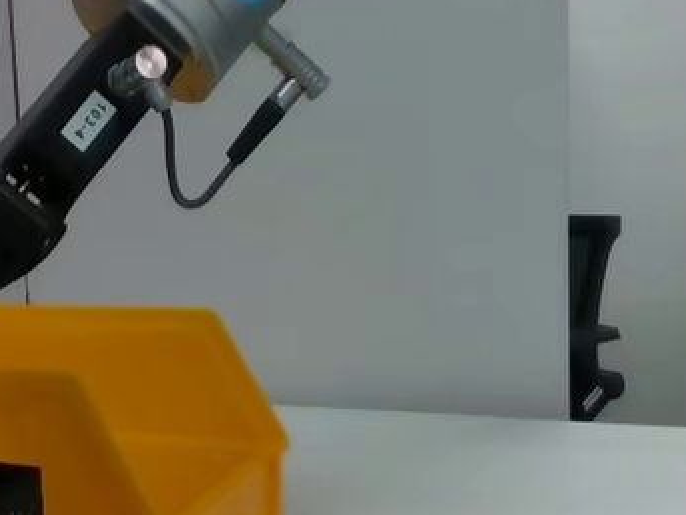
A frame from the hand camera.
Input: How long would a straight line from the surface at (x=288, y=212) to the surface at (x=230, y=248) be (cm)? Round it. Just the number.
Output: 5
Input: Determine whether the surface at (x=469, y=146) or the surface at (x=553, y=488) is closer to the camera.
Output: surface at (x=553, y=488)
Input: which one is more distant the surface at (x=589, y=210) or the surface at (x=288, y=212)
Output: surface at (x=589, y=210)
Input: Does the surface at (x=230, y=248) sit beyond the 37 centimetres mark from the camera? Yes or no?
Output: Yes.
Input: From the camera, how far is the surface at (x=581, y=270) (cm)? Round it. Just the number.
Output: 183
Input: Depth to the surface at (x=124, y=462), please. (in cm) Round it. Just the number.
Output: 43
